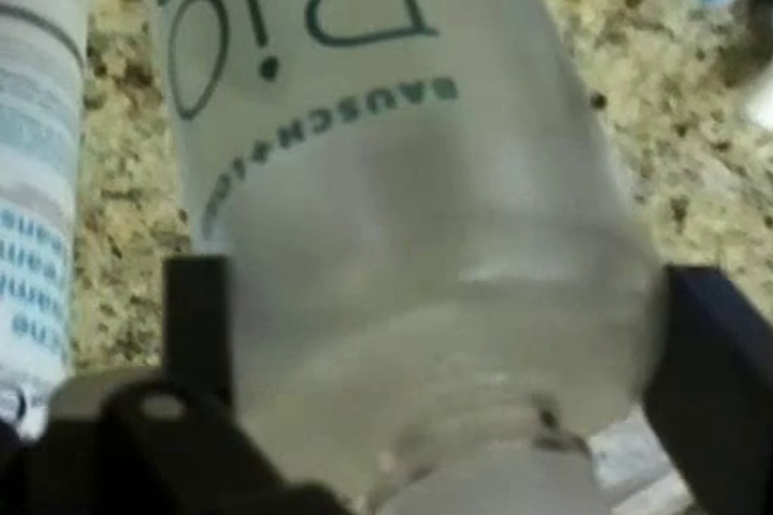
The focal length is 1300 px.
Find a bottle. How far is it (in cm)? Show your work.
Position in the image: (404, 187)
Opposite edges: (187, 211), (587, 103)
Size in pixels = sqrt((587 - 187)^2 + (211 - 103)^2) = 414 px
Physical size: about 5.4 cm
Depth = focal length * physical size / size in pixels = 1300 * 5.4 / 414 = 17.0 cm
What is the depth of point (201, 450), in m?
0.12
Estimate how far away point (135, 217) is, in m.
0.46
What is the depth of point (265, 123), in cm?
16.9
